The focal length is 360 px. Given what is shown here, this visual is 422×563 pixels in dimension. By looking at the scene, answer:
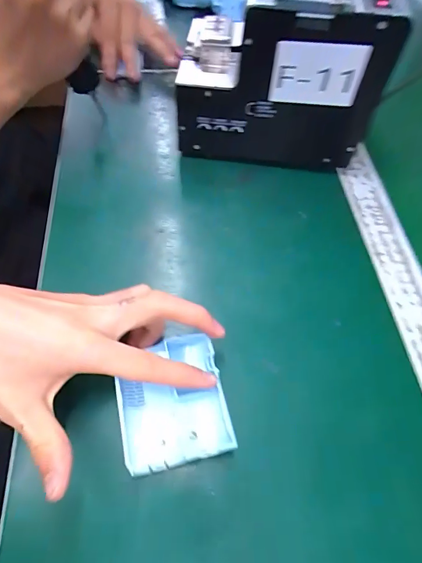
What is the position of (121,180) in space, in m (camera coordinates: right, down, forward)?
(-0.099, -0.112, 0.399)

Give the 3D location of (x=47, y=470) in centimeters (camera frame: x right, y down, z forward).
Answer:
(-8.9, 10.4, 19.8)

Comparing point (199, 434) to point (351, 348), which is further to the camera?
point (351, 348)

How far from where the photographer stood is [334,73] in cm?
29.9

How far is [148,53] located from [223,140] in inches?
7.31

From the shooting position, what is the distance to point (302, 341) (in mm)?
306

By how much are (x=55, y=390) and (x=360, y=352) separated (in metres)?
0.229

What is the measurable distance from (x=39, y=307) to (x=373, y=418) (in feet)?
0.821

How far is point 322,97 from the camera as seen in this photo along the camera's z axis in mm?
319

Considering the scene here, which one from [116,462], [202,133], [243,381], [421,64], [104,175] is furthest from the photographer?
[421,64]

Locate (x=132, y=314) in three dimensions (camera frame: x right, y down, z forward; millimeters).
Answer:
(-52, 22, 237)

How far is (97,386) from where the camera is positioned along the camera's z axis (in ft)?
0.838

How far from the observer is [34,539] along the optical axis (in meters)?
0.242

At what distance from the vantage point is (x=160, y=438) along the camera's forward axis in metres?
0.242

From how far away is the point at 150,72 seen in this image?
461 millimetres

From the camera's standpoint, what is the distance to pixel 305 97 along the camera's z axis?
0.319 meters

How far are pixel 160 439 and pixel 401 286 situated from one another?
0.786ft

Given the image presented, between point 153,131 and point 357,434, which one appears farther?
point 153,131

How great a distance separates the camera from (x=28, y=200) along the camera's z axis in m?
0.498

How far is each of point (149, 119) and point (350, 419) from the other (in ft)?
1.209

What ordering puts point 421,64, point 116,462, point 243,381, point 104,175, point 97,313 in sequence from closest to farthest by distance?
point 97,313
point 116,462
point 243,381
point 104,175
point 421,64

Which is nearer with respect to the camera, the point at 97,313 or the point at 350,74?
the point at 97,313

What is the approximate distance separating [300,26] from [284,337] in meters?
0.246
